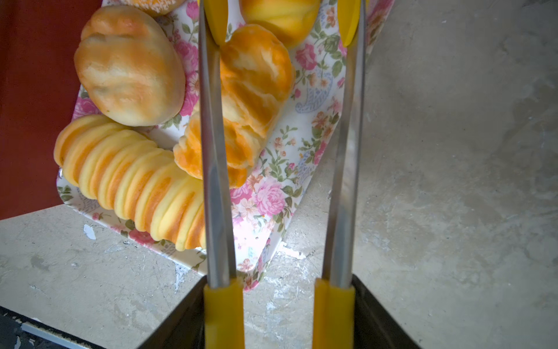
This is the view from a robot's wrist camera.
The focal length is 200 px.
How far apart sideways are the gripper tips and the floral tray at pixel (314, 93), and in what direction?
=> The lateral move that lines the hand up with the floral tray at pixel (314, 93) is 31 mm to the right.
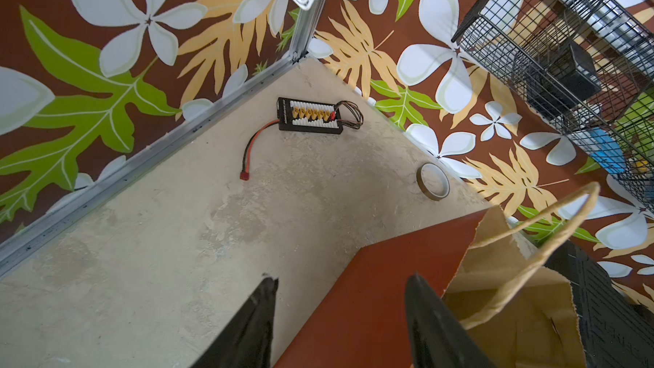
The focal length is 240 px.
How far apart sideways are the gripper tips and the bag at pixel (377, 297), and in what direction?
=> The lateral move that lines the hand up with the bag at pixel (377, 297) is 29 mm to the right.
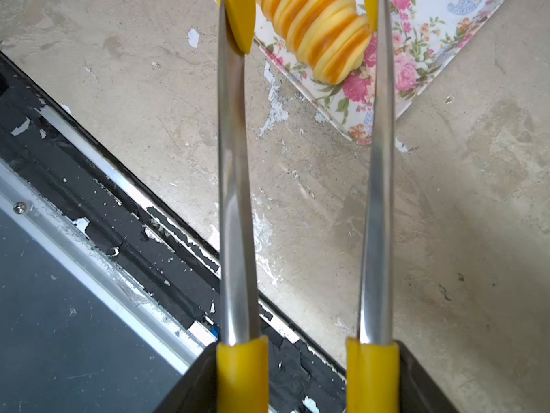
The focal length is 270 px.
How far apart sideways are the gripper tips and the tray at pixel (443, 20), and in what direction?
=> The lateral move that lines the hand up with the tray at pixel (443, 20) is 137 mm to the right.
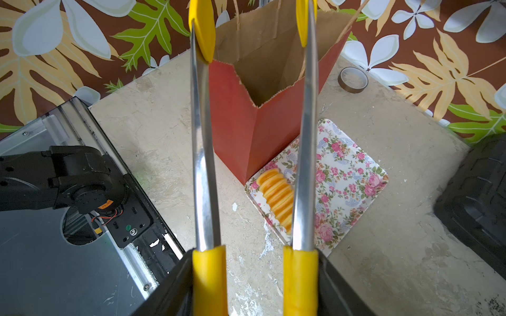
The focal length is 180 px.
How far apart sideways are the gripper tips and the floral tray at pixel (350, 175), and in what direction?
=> The lateral move that lines the hand up with the floral tray at pixel (350, 175) is 238 mm to the right.
